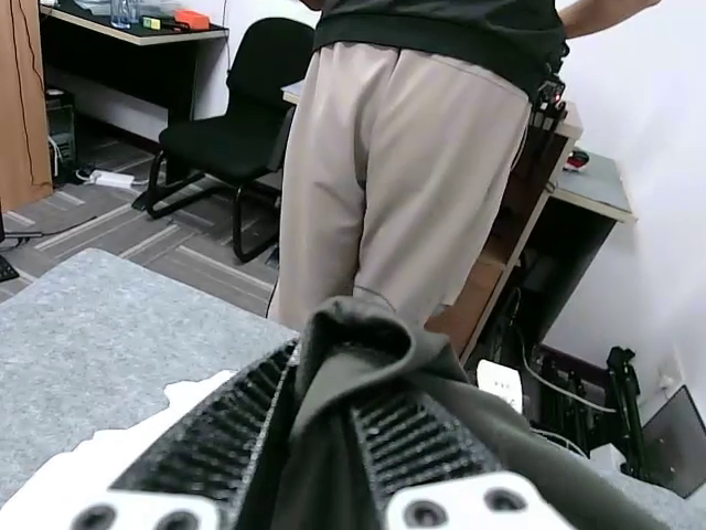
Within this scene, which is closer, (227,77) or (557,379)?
(557,379)

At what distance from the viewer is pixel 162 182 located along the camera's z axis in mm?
2335

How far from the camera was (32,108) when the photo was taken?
1.86 metres

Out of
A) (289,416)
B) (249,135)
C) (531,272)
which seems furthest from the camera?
(249,135)

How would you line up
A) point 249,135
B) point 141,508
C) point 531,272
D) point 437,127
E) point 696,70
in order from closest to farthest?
point 141,508
point 437,127
point 696,70
point 531,272
point 249,135

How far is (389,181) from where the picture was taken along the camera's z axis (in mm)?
745

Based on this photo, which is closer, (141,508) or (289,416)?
(141,508)

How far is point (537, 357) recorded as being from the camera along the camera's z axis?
1755mm

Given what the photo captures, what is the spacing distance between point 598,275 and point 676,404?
480mm

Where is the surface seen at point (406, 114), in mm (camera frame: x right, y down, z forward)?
(93, -200, 695)

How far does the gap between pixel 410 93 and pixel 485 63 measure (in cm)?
10.3

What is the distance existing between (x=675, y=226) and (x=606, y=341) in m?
0.43

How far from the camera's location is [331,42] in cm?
73.3

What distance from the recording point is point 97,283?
0.65 metres

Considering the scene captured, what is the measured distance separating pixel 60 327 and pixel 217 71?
186.9 centimetres

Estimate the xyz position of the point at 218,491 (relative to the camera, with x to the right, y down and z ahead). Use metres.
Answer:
(-0.019, 0.037, 0.080)

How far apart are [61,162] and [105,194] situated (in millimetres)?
224

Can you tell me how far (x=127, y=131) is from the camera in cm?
247.8

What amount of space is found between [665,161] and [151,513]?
5.582 feet

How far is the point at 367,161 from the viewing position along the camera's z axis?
767 mm

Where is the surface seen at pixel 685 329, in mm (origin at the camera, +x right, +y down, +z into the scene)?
(1028, 209, 1495)

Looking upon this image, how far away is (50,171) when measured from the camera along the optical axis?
6.714ft
